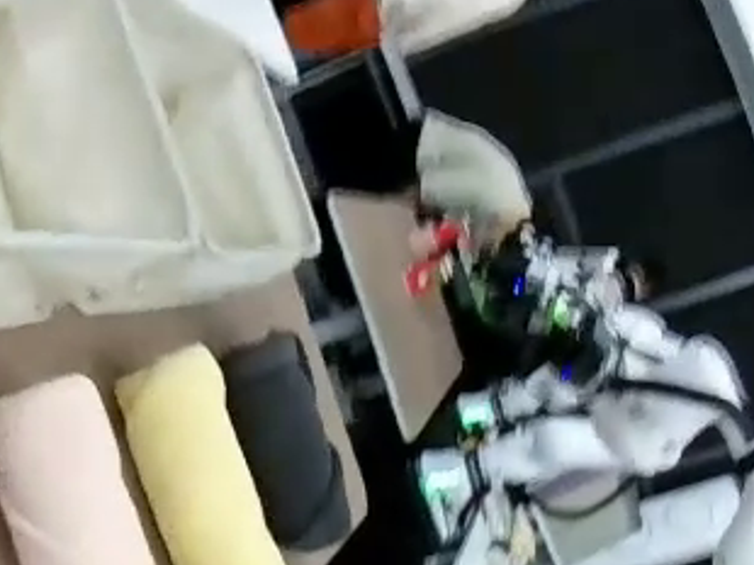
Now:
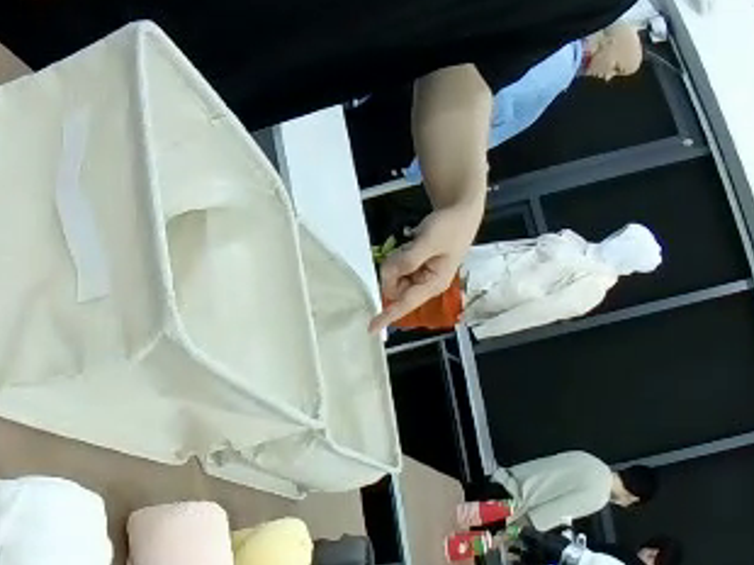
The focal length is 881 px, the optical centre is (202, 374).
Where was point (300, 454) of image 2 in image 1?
[186, 271]
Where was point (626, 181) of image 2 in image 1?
out of view
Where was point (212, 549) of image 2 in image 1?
[85, 433]
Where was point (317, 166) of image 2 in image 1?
out of view
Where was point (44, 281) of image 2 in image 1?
out of view
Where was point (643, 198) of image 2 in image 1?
out of view
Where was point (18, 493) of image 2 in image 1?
out of view
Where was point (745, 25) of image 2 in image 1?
out of view
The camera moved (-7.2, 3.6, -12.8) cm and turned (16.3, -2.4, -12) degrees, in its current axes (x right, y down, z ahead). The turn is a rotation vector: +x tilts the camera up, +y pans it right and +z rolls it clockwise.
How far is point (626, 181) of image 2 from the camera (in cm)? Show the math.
Same point in image 1: out of view, so can't triangulate
Depth by eye ≈ 397.4 cm
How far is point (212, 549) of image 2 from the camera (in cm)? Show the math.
Same point in image 1: (85, 433)
Lens distortion: small
Corrected for the turn = (85, 433) rotated by (-16.3, 2.4, 12) degrees = (79, 670)
Disparity in x = 79 - 212 = -133 px
Pixels from centre = 79 - 202 = -123 px
Depth = (focal length * move right - pixels from centre * move ahead) / disparity = (881 * (-7.2) - (-123) * (-12.8)) / (-133) = (-6343.2 - 1574.4) / (-133) = -7917.6 / (-133) = 59.5 cm
